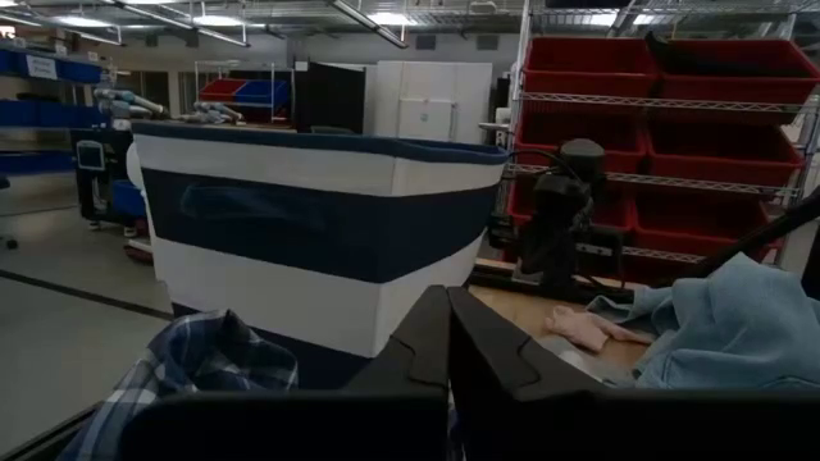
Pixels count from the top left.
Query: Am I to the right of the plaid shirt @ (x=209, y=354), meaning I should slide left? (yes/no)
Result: Yes.
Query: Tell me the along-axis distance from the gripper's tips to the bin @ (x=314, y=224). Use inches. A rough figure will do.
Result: Roughly 7 in.
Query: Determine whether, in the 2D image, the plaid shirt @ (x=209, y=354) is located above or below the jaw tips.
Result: Below.
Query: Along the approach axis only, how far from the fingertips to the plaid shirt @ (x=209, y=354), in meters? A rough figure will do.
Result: Roughly 0.06 m.
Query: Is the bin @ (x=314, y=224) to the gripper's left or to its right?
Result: Left.
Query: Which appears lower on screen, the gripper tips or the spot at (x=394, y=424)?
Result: The spot at (x=394, y=424).
